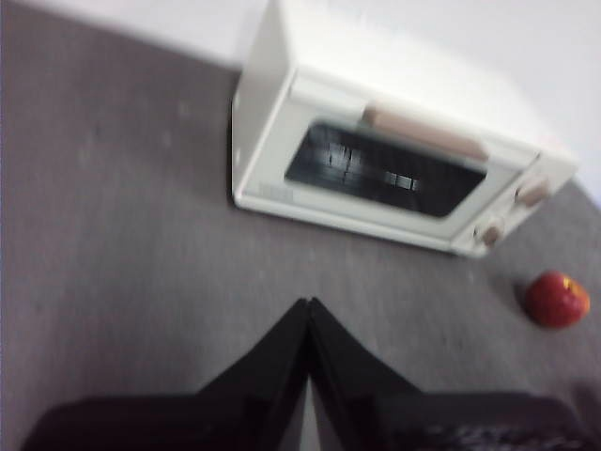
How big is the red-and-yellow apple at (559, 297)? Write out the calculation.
Physical size: about 7.3 cm
Edges: (536, 321), (575, 282)
Size in the image = sqrt((575 - 536)^2 + (321 - 282)^2) = 55 px
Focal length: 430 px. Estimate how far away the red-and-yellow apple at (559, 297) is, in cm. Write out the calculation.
Distance from the camera = focal length * physical size / size in the image = 430 * 7.3 / 55 = 57.1 cm
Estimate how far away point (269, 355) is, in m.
0.094
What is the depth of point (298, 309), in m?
0.122
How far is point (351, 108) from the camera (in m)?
0.392
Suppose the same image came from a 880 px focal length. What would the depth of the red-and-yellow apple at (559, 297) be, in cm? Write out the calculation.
Distance from the camera = focal length * physical size / size in the image = 880 * 7.3 / 55 = 116.8 cm
